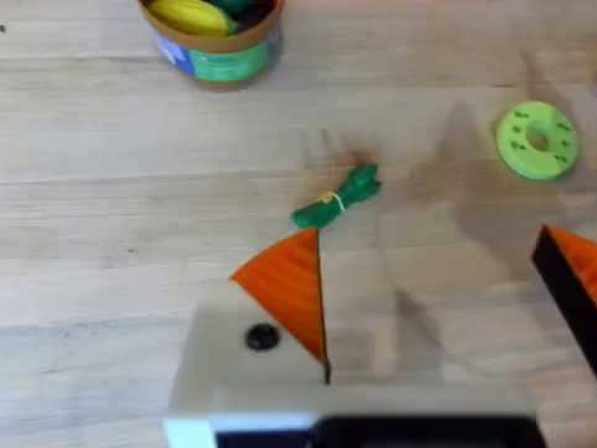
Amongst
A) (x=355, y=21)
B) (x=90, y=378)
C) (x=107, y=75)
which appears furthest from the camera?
(x=355, y=21)

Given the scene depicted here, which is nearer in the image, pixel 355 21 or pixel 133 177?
pixel 133 177

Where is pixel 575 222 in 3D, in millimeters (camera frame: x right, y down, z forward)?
(306, -2, 485)

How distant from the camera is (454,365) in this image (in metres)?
0.437

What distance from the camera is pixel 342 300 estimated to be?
17.62 inches

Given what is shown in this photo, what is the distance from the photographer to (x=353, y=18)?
540 mm

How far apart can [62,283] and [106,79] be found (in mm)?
219

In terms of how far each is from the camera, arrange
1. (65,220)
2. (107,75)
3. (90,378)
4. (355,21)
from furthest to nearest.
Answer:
(355,21) → (107,75) → (65,220) → (90,378)

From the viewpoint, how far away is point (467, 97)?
1.704 feet

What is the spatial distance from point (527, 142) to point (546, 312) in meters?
0.184

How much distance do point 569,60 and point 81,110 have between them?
56.8 centimetres

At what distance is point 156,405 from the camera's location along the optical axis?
0.415 m

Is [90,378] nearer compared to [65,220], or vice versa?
[90,378]

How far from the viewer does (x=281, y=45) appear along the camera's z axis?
20.56 inches

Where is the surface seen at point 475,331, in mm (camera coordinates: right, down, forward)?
(179, 109, 447)

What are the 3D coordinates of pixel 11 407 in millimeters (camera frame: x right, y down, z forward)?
(-250, 161, 409)

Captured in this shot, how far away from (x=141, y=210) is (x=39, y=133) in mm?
133

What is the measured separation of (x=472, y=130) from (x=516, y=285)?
18.0 centimetres

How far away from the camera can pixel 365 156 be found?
0.491m

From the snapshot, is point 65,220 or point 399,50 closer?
point 65,220

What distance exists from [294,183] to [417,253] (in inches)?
5.82

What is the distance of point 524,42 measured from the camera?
0.546 metres

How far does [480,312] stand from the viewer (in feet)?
1.483
